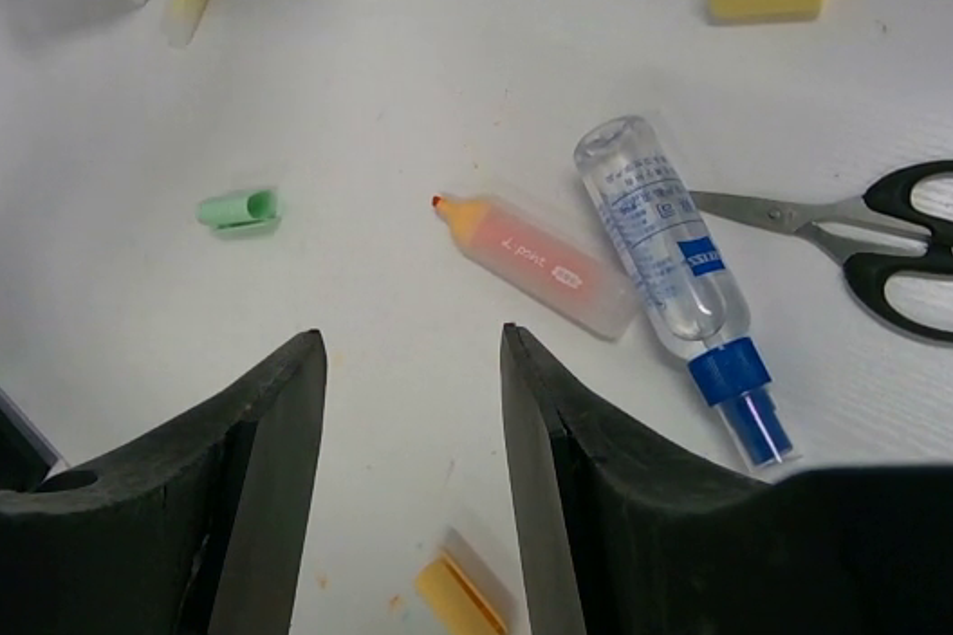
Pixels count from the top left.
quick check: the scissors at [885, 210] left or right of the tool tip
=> right
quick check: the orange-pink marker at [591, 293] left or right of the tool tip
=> right
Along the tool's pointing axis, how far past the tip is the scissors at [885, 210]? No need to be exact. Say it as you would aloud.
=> eight centimetres
